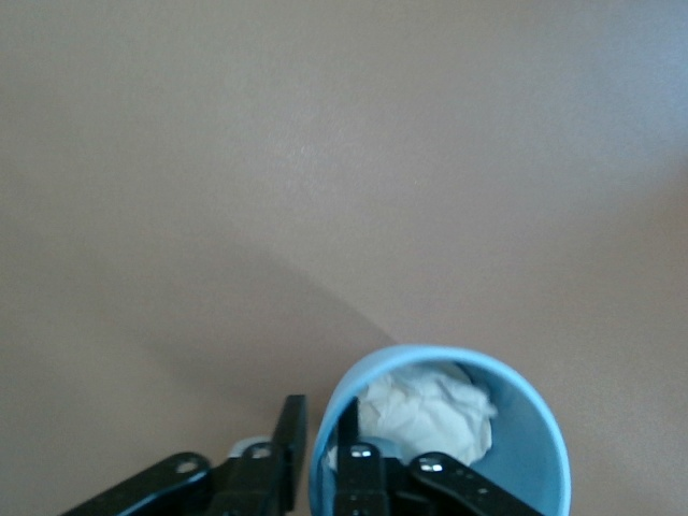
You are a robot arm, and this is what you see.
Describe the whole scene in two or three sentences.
A black gripper reaches in from the bottom of the view, with one of its fingers inside a light blue cup and the other outside it. The cup holds something white and crumpled. The rest of the view is a plain beige-grey surface with soft shadows.
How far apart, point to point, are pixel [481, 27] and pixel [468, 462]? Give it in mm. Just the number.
224
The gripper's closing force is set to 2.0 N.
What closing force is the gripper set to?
The gripper's closing force is set to 2.0 N.
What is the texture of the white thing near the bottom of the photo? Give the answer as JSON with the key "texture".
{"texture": "crumpled"}
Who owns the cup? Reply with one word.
Unknown
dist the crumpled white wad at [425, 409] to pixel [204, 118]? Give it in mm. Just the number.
179
